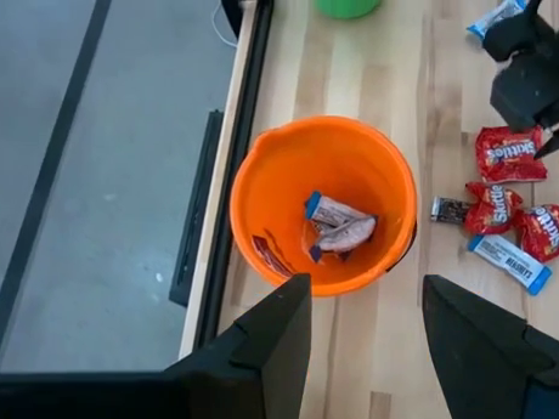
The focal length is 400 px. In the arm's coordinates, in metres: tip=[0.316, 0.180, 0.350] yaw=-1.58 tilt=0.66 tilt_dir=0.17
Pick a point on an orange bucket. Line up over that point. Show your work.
Orange bucket: pixel (325, 199)
Where the gripper would land: (386, 330)
Error right in the picture ≈ -0.062 m
Error up in the picture ≈ 0.141 m
Picture right, in the arm's axes = (cos(yaw), sin(yaw)) = (cos(-1.58), sin(-1.58)) = (-0.009, -1.000)
Picture up, in the arm's axes = (-sin(yaw), cos(yaw)) = (1.000, -0.009)
Move = error right × picture right + error up × picture up = -0.062 × (-0.009, -1.000) + 0.141 × (1.000, -0.009) = (0.142, 0.061) m
Target = tip + move = (0.316, 0.180) + (0.142, 0.061) = (0.458, 0.241) m
Distance to move = √(0.142² + 0.061²) = 0.155 m
Lined up to begin with (within 0.02 m)? 0.155 ≥ 0.02, so no
